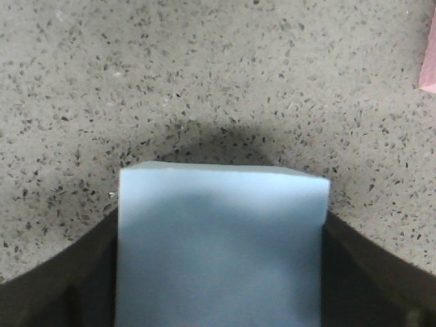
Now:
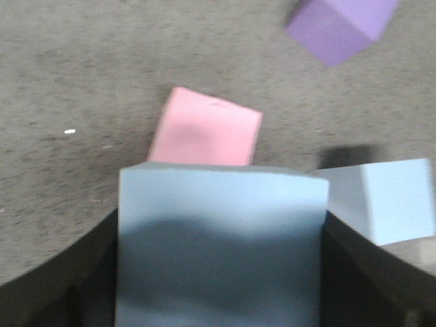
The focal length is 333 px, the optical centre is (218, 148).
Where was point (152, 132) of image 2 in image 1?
[424, 18]
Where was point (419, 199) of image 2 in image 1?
out of view
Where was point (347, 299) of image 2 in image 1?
on the gripper
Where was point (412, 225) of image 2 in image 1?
out of view
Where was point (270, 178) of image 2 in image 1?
moved
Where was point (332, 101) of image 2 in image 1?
out of view
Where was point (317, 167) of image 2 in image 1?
out of view
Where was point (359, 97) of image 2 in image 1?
out of view
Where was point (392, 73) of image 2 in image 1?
out of view
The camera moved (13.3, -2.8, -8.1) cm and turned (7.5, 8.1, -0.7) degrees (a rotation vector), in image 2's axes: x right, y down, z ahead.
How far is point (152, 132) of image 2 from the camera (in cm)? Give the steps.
Match in image 1: (424, 18)
Lens distortion: small
Corrected for the turn = (424, 18) rotated by (-7.5, -8.1, 0.7) degrees = (359, 75)
Parallax in x = 359 − 152 = 207 px
Pixels from centre = 359 − 218 = 141 px
Depth = (focal length × move right − pixels from centre × move ahead) / parallax = (333 × 13.3 − 141 × (-8.1)) / 207 = (4428.9 − (-1142.1)) / 207 = 5571 / 207 = 26.9 cm
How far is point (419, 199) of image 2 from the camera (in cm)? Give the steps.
Match in image 1: out of view, so can't triangulate
Depth ≈ 25.5 cm
